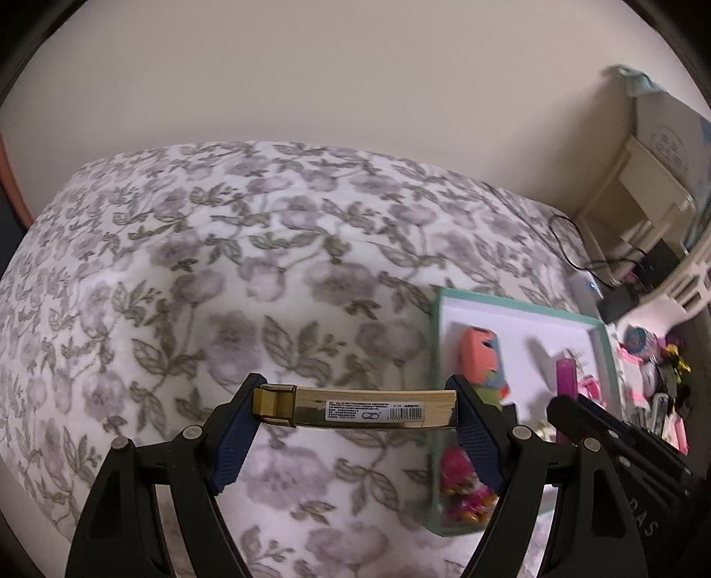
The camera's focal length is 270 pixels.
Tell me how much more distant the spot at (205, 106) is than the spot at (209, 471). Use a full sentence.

Along the optical axis, the spot at (205, 106) is offset behind the spot at (209, 471) by 308 mm.

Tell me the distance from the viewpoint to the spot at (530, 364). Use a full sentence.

The depth of the spot at (530, 364) is 265 mm.

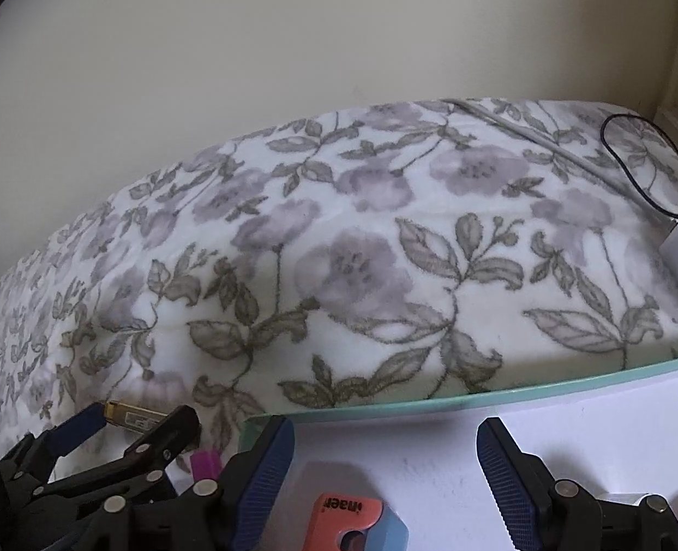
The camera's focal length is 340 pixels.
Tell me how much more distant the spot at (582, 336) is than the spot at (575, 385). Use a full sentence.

Along the optical axis, the spot at (582, 336) is offset behind the spot at (575, 385) by 35 mm.

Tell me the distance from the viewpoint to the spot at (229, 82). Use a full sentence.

The depth of the spot at (229, 82) is 322 mm.

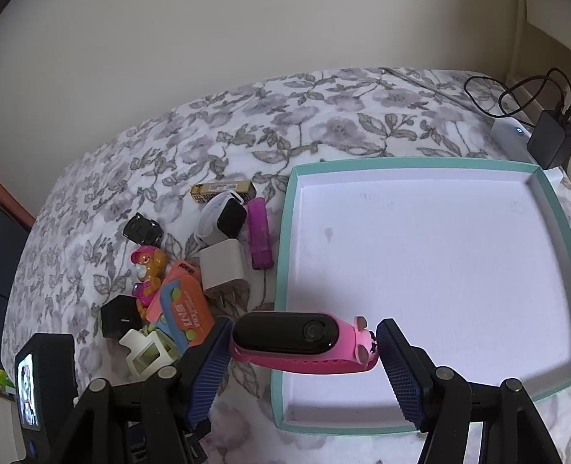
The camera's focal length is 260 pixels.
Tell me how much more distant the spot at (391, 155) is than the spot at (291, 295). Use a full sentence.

Along the optical axis, the spot at (391, 155) is offset behind the spot at (291, 295) by 62 mm.

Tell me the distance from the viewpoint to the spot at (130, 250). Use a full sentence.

The depth of the spot at (130, 250) is 309 mm.

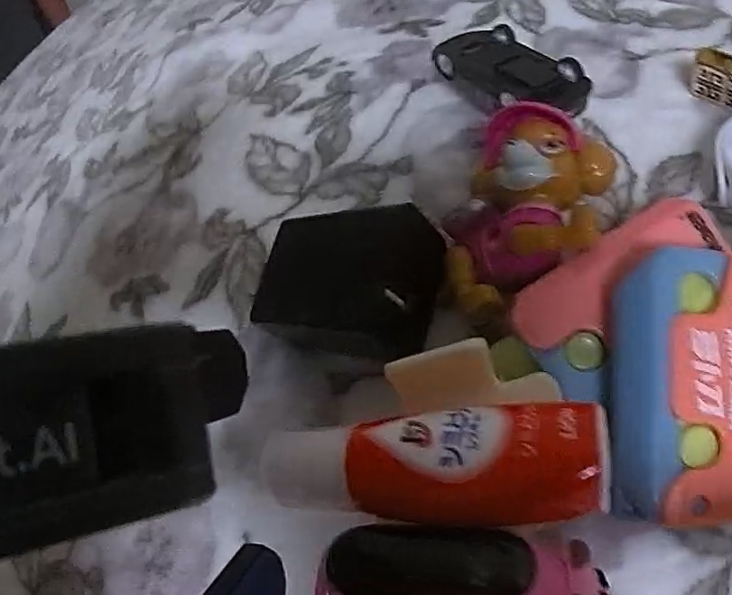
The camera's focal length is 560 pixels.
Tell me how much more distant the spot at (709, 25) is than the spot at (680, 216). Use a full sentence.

Along the optical axis, the spot at (709, 25) is offset behind the spot at (680, 216) by 81 mm.

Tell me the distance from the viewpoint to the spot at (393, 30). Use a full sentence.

The depth of the spot at (393, 30) is 292 mm.

